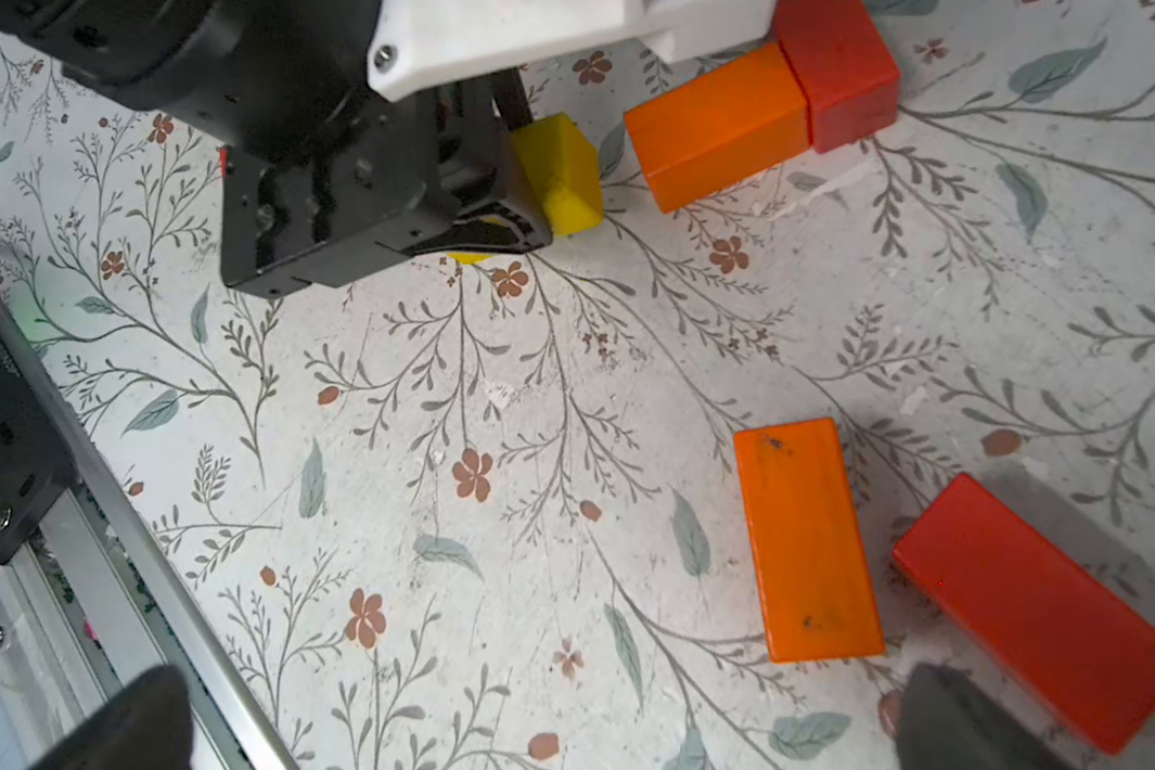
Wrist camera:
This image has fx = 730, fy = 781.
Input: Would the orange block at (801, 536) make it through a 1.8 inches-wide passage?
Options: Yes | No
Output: Yes
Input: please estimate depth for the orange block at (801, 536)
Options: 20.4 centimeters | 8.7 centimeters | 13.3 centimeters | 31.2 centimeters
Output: 20.4 centimeters
